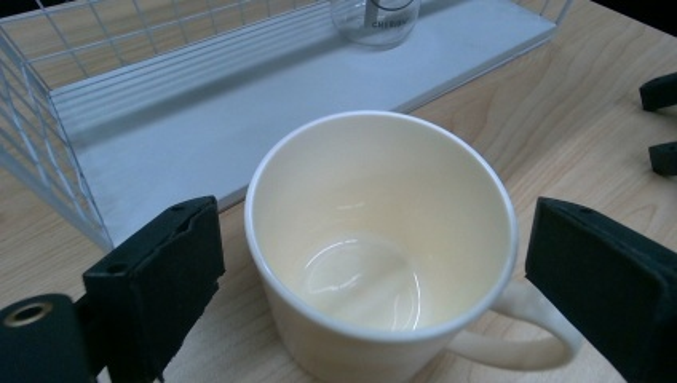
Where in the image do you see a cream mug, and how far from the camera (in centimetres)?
x=382, y=240, 17.9 centimeters
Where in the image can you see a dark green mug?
I don't see a dark green mug.
